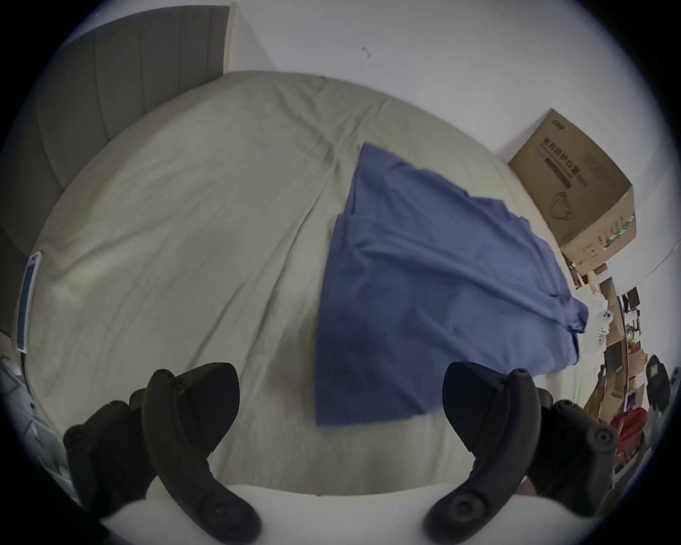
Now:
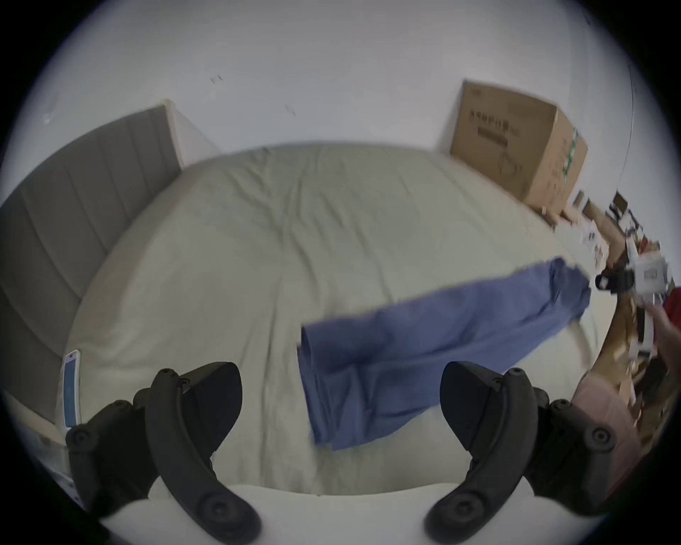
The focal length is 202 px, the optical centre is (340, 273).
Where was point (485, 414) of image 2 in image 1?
on the gripper
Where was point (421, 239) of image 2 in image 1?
[479, 242]
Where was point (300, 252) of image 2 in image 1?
[342, 196]
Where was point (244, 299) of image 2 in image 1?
[246, 235]
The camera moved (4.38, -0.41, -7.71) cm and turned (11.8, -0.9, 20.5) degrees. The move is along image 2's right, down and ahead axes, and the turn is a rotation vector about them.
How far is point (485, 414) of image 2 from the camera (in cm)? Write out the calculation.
In image 1: it moves with the camera, so can't triangulate
Depth ≈ 4.8 cm
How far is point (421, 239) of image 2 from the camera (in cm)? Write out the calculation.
In image 1: (479, 242)
Lens distortion: too large to triangulate
Depth ≈ 33.0 cm
